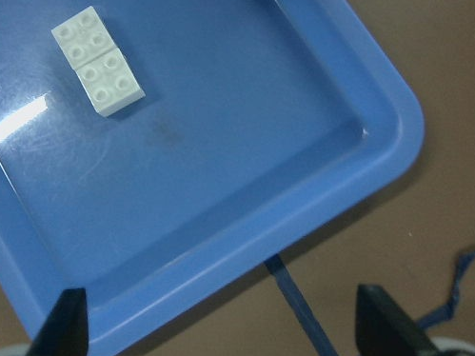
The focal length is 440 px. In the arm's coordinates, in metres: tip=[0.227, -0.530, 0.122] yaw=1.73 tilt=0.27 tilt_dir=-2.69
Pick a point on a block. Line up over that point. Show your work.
Block: at (107, 79)
Going straight down, the gripper lands at: (222, 266)
Gap right in the picture: about -0.071 m
Gap up in the picture: about 0.116 m
Picture right, in the arm's axes = (cos(yaw), sin(yaw)) = (cos(1.73), sin(1.73)) = (-0.159, 0.987)
Picture up, in the arm's axes = (-sin(yaw), cos(yaw)) = (-0.987, -0.159)
Move = gap right * picture right + gap up * picture up = -0.071 * (-0.159, 0.987) + 0.116 * (-0.987, -0.159) = (-0.103, -0.089) m
Target = tip + move = (0.227, -0.530) + (-0.103, -0.089) = (0.124, -0.619) m
Distance to move = sqrt((-0.103)^2 + (-0.089)^2) = 0.136 m
Lined up already (within 0.02 m)? 0.136 >= 0.02, so no
